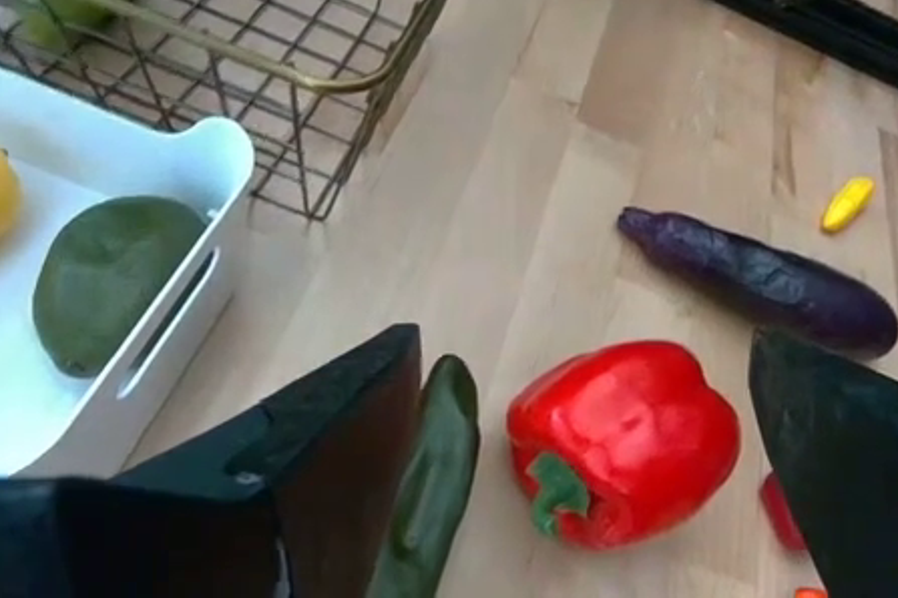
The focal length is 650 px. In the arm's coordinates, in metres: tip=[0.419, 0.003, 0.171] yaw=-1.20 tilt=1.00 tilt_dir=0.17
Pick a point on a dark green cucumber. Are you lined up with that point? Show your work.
Dark green cucumber: at (426, 476)
Where the gripper would land if lowered vertically: (428, 534)
Offset right in the picture ~ -0.002 m
Offset up in the picture ~ 0.020 m
Picture right, in the arm's axes = (cos(yaw), sin(yaw)) = (cos(-1.20), sin(-1.20)) = (0.362, -0.932)
Picture up, in the arm's axes = (-sin(yaw), cos(yaw)) = (0.932, 0.362)
Move = offset right * picture right + offset up * picture up = -0.002 * (0.362, -0.932) + 0.020 * (0.932, 0.362) = (0.018, 0.009) m
Target = tip + move = (0.419, 0.003) + (0.018, 0.009) = (0.437, 0.012) m
Length of the move = sqrt(0.018**2 + 0.009**2) = 0.02012 m
Lined up (within 0.02 m)? 0.02012 >= 0.02, so no
